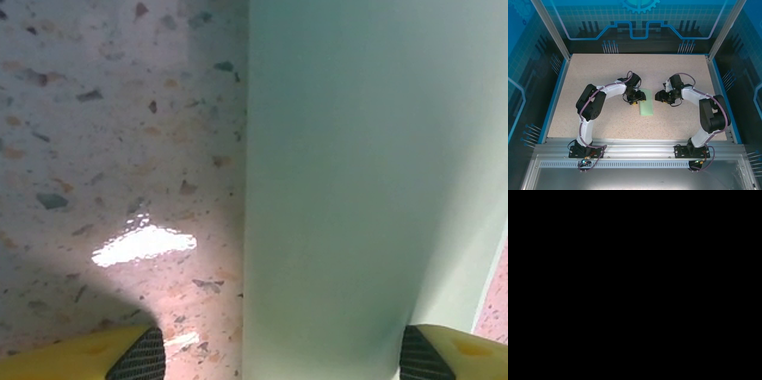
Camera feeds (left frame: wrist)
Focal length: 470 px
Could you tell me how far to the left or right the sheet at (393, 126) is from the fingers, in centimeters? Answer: 2.2 to the right
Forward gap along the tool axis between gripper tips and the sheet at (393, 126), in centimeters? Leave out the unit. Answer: 1.7
